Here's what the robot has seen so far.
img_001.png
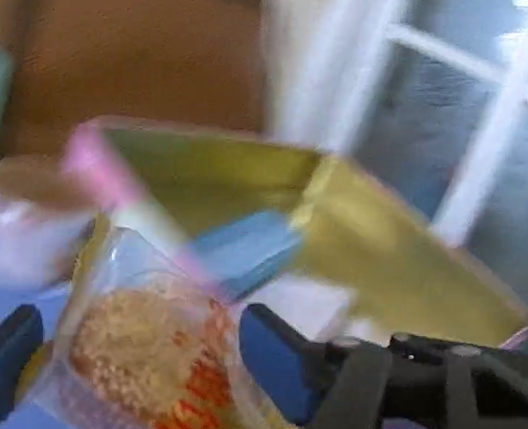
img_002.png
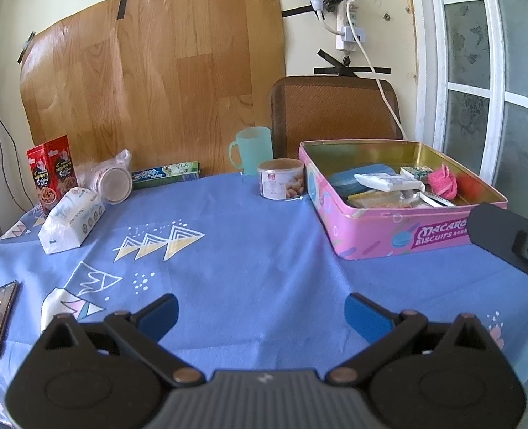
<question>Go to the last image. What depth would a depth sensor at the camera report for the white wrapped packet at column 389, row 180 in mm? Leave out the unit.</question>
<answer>365</answer>
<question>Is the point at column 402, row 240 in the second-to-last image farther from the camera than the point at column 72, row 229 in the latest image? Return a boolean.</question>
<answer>True</answer>
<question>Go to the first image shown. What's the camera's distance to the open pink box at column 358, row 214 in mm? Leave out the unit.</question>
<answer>565</answer>
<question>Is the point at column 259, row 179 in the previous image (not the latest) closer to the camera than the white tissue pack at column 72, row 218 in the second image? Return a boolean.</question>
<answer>False</answer>
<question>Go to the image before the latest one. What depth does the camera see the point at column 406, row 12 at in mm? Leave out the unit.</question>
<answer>696</answer>
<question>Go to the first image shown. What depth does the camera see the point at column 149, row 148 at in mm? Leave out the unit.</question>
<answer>428</answer>
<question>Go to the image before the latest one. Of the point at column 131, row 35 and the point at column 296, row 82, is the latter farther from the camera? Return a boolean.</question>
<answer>True</answer>
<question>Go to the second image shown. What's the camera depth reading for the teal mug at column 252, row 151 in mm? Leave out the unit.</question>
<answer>581</answer>
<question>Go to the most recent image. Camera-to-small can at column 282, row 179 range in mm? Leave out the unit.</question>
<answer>441</answer>
